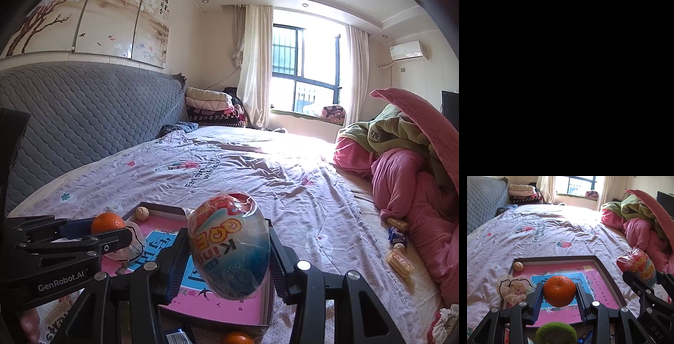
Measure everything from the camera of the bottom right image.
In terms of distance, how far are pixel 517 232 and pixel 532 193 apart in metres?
1.433

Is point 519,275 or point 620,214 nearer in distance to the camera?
point 519,275

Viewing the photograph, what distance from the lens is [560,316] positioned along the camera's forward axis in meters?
0.197

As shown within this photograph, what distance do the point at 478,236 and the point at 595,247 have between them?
2.339 ft

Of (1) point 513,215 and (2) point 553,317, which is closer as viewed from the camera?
(2) point 553,317

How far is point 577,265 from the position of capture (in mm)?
356

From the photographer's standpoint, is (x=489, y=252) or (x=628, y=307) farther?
(x=489, y=252)

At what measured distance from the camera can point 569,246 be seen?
461mm

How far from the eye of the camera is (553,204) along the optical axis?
226.2 centimetres

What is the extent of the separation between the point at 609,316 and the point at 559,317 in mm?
164

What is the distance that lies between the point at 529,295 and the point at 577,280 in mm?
223

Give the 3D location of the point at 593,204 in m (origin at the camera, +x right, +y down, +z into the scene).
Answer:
(0.754, -1.711, 2.655)

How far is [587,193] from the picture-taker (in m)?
2.378

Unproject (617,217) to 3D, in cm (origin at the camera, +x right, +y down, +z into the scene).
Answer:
(47.0, -41.6, 81.9)

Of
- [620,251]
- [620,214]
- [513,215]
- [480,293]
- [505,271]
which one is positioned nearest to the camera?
[480,293]

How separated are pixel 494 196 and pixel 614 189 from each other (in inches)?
128.66

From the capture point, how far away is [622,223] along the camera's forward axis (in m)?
0.789

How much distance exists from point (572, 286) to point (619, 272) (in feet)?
1.039

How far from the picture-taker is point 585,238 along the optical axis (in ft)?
1.802

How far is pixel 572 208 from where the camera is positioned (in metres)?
1.331

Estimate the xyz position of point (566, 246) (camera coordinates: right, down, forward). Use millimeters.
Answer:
(-20, -61, 449)

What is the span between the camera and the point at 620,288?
29.1 cm

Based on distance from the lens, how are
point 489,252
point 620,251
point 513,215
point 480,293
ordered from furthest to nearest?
point 513,215 → point 620,251 → point 489,252 → point 480,293
